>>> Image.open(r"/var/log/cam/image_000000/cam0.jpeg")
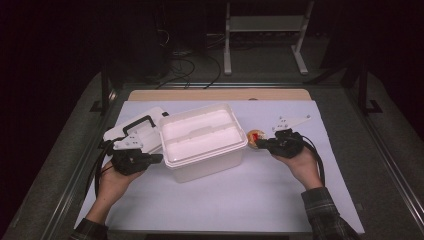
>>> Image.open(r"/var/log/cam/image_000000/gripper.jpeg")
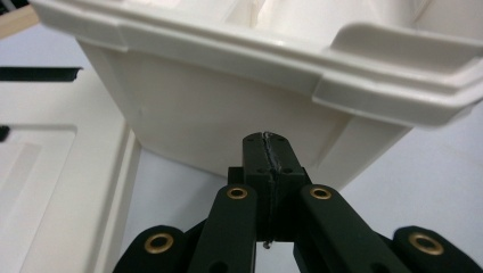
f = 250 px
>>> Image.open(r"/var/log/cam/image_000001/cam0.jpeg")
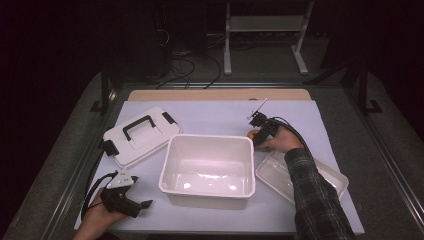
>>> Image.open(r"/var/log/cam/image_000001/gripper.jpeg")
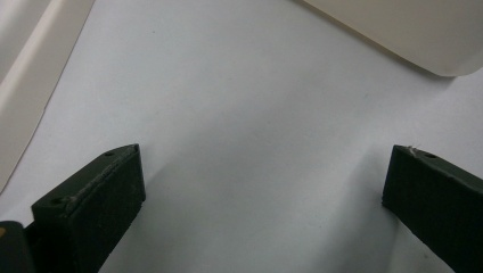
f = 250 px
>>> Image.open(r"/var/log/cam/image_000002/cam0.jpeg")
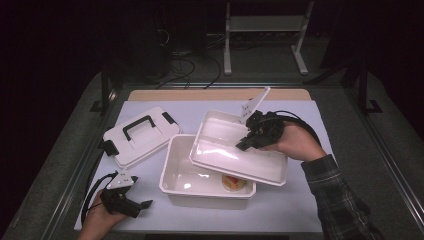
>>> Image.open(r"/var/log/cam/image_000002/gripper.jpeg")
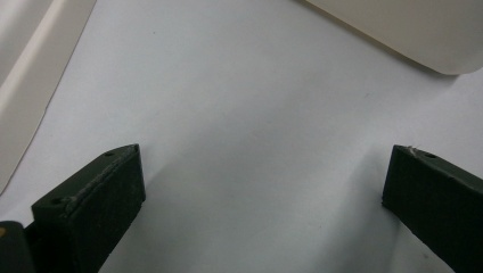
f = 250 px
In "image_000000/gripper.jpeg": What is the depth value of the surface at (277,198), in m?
The surface at (277,198) sits about 0.077 metres away.

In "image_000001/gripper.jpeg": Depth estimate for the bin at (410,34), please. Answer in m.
0.116 metres or so.

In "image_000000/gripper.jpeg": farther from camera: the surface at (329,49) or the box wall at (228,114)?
The box wall at (228,114) sits farther back.

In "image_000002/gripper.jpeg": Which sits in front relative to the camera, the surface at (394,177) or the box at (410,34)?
That's the surface at (394,177).

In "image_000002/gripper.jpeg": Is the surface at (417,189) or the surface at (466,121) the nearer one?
The surface at (417,189) is in front.

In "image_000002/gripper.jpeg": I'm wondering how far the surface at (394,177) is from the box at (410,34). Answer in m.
Around 0.077 metres.

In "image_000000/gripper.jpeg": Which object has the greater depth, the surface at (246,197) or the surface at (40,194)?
The surface at (40,194).

